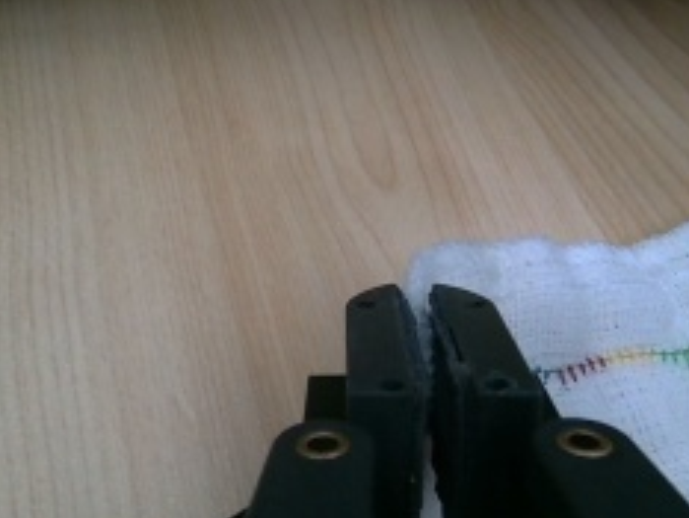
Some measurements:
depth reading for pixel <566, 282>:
14 cm
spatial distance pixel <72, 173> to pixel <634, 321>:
13 cm
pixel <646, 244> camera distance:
16 cm
